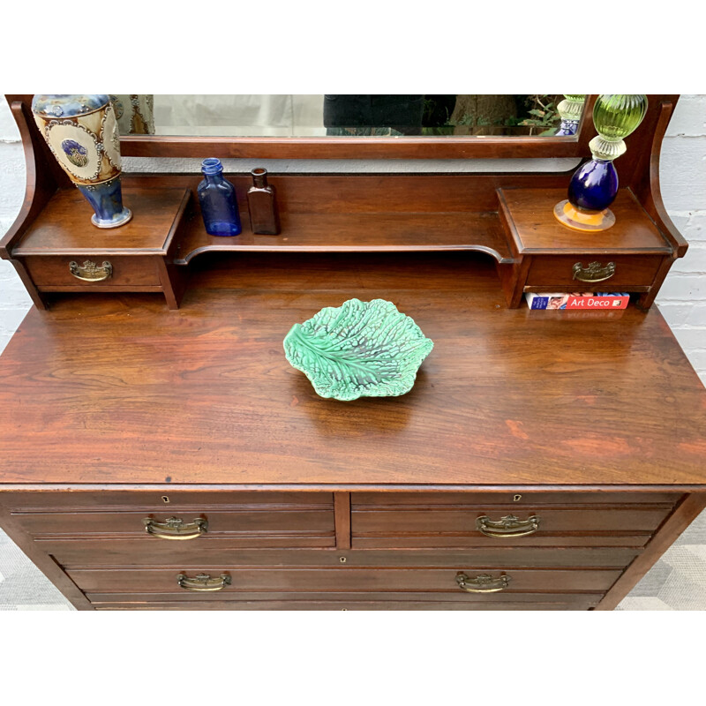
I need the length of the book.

~0.17 m

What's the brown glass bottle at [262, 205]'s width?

~0.05 m

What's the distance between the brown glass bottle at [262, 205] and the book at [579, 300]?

~0.56 m

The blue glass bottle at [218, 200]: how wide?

~0.06 m

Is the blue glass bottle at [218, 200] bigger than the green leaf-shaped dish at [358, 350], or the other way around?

the green leaf-shaped dish

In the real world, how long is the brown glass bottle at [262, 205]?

~0.11 m

